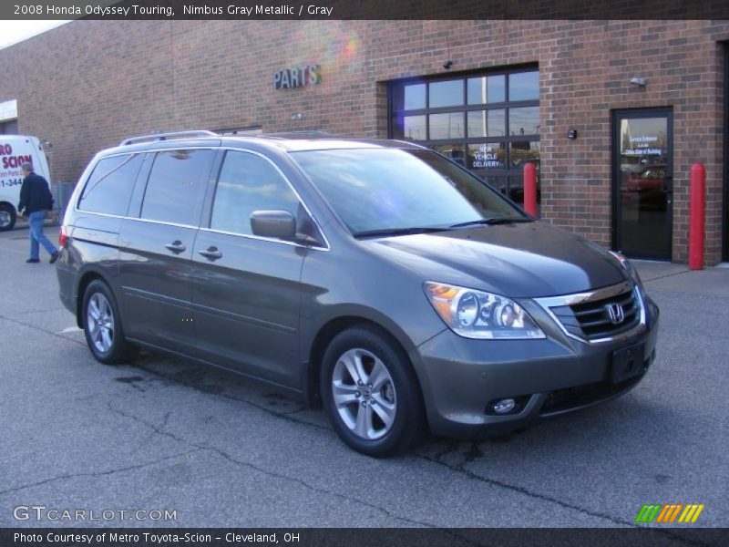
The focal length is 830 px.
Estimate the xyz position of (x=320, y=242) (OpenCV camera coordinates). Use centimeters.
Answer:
(-26, -18, 482)

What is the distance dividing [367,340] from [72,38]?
2411 centimetres

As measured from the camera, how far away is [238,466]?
4559mm

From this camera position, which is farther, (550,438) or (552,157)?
(552,157)

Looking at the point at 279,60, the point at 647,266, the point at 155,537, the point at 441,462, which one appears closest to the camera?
the point at 155,537

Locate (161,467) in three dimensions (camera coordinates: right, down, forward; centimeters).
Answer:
(-112, 107, 457)

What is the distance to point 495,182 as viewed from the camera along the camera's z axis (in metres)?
14.4

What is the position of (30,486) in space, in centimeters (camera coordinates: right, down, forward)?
(-174, 111, 432)

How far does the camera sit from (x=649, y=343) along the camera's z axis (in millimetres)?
4707

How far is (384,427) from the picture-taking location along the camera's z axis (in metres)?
4.60

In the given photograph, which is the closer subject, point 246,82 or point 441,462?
point 441,462

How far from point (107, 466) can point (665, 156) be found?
9519mm

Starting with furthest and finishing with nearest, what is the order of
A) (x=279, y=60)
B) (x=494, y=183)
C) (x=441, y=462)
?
(x=279, y=60), (x=494, y=183), (x=441, y=462)

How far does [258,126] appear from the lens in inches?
736

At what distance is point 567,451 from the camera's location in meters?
4.58

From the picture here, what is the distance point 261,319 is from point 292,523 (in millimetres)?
1567

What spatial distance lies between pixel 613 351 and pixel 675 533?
3.35 feet

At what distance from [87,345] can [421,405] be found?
175 inches

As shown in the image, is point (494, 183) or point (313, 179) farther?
point (494, 183)

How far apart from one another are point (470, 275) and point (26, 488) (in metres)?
2.55

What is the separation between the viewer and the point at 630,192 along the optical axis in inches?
484

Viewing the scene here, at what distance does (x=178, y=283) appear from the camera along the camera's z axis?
579 centimetres

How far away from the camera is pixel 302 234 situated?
492 cm
